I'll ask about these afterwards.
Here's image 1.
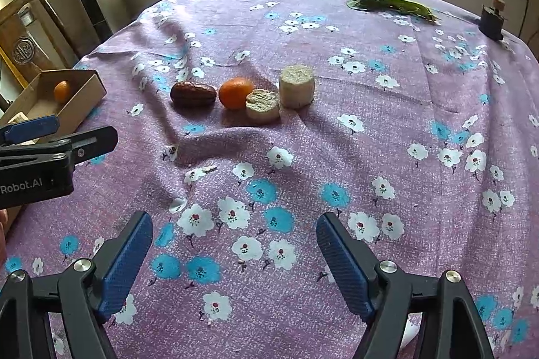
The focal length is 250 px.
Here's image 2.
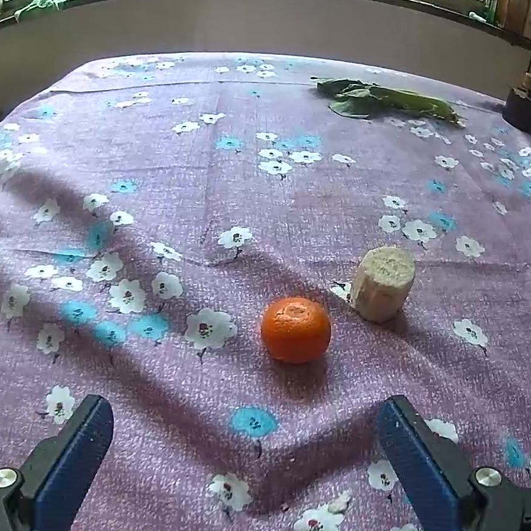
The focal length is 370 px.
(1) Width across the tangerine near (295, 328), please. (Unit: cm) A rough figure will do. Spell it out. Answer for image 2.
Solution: four centimetres
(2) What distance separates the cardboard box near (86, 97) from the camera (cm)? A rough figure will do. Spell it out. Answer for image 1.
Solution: twenty-nine centimetres
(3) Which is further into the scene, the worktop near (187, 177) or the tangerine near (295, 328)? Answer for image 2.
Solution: the worktop
